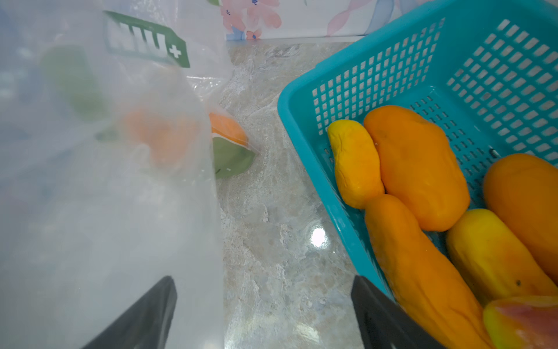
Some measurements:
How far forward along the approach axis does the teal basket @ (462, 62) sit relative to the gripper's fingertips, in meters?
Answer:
0.227 meters ahead.
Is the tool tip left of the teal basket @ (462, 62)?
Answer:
Yes
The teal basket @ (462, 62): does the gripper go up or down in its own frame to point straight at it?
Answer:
It's up in the gripper's frame.
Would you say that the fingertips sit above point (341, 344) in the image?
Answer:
Yes.
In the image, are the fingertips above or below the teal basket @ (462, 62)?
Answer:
The fingertips appear below the teal basket @ (462, 62) in the image.
